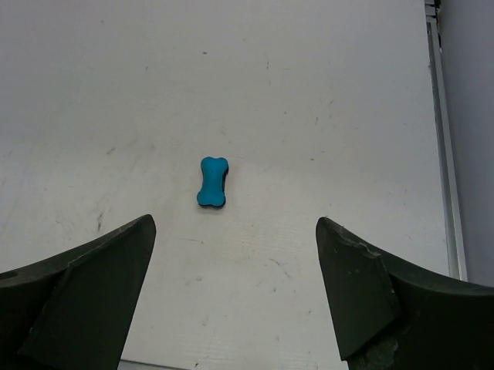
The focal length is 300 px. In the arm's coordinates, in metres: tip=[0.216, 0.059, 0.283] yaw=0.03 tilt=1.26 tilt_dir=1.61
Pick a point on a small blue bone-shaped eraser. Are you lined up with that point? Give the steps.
Small blue bone-shaped eraser: at (214, 167)
Spot straight below the gripper: (248, 276)
Gap right in the picture ≈ -0.047 m
Gap up in the picture ≈ 0.147 m
Picture right, in the arm's axes = (cos(yaw), sin(yaw)) = (cos(0.03), sin(0.03)) = (1.000, 0.030)
Picture up, in the arm's axes = (-sin(yaw), cos(yaw)) = (-0.030, 1.000)
Move = gap right × picture right + gap up × picture up = -0.047 × (1.000, 0.030) + 0.147 × (-0.030, 1.000) = (-0.051, 0.146) m
New position = tip + move = (0.216, 0.059) + (-0.051, 0.146) = (0.165, 0.205) m
Distance to move = √((-0.051)² + 0.146²) = 0.155 m
Lined up (within 0.02 m)? 0.155 ≥ 0.02, so no
